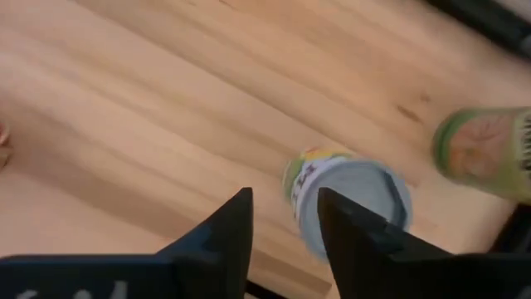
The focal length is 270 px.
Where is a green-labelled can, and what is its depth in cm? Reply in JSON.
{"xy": [481, 154], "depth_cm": 19.3}
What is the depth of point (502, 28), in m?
0.212
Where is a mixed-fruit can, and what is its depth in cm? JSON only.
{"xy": [363, 184], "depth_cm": 14.8}
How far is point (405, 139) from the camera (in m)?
0.228
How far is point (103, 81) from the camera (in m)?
0.213
